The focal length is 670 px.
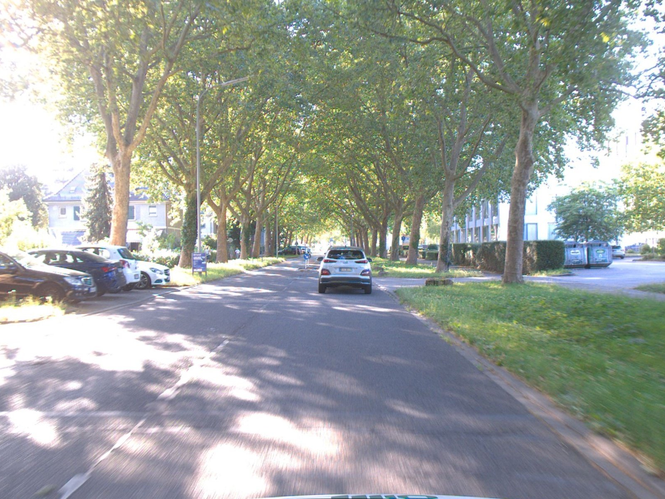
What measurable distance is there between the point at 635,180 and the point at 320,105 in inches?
1145

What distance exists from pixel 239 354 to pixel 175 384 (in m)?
2.26

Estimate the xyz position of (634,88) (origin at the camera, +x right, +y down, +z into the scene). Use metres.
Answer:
(11.39, -5.79, 24.99)

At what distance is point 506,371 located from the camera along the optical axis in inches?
336

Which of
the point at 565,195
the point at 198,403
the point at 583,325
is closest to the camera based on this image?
the point at 198,403

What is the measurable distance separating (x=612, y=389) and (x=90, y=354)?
6978mm

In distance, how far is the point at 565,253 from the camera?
4040cm

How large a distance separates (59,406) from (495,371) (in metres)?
5.16

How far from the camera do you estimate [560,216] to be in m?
72.6

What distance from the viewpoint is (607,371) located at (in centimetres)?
763

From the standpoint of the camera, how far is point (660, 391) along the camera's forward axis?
6.24 meters

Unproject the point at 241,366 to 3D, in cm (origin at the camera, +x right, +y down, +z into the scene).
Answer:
(-117, 144, 867)

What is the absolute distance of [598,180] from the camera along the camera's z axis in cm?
7371

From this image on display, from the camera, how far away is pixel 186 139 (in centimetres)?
4249

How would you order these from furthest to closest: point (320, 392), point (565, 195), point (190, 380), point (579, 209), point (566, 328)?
point (565, 195), point (579, 209), point (566, 328), point (190, 380), point (320, 392)

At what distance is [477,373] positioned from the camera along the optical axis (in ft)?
27.6

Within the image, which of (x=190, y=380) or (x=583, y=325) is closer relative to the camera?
(x=190, y=380)

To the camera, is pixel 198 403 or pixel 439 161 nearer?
pixel 198 403

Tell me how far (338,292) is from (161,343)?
12900 millimetres

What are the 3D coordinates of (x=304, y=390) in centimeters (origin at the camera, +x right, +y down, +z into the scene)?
(-31, 144, 723)

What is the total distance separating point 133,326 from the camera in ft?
43.0

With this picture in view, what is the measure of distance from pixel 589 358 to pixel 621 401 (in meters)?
3.13

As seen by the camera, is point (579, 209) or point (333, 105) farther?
point (579, 209)
